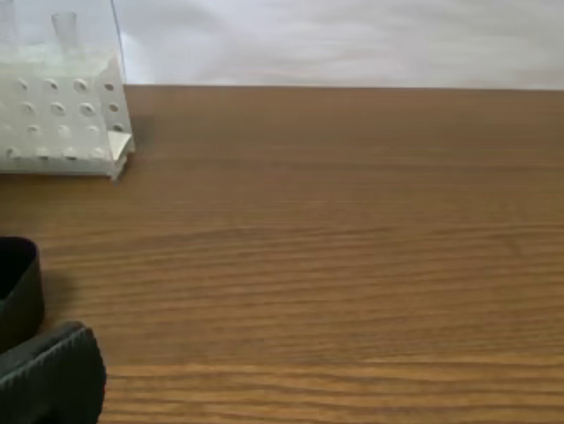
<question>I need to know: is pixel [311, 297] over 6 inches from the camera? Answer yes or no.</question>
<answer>Yes.</answer>
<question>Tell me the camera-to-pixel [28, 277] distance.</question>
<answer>About 12.6 inches.</answer>
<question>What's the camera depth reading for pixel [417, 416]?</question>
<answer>About 11.0 inches.</answer>
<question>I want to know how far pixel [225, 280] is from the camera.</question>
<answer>About 14.6 inches.</answer>
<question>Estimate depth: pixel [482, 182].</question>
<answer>About 17.7 inches.</answer>
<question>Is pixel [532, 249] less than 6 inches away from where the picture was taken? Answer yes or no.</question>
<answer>No.</answer>
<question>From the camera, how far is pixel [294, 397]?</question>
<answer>About 11.6 inches.</answer>
